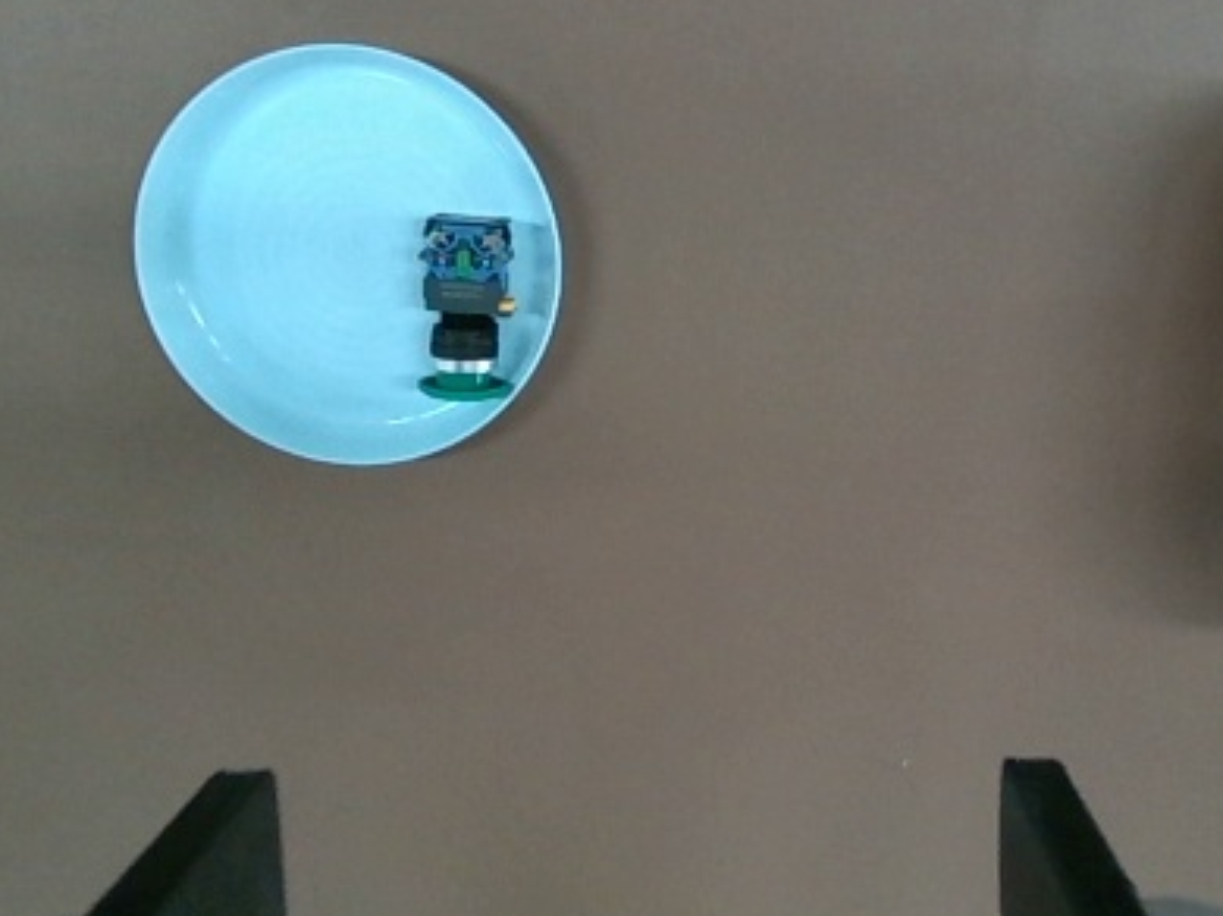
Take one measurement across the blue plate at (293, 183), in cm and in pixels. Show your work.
Actual span ≈ 18.4 cm
Opposite edges: (348, 45), (348, 462)
Apparent span = 462 - 45 = 417 px
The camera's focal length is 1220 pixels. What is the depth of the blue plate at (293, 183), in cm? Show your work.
Distance = focal length · actual span / apparent span = 1220 · 18.4 / 417 = 53.8 cm
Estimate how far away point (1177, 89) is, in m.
0.526
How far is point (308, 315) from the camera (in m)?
0.547
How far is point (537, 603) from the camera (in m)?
0.582
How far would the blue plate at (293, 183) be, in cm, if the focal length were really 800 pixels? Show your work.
Distance = focal length · actual span / apparent span = 800 · 18.4 / 417 = 35.3 cm
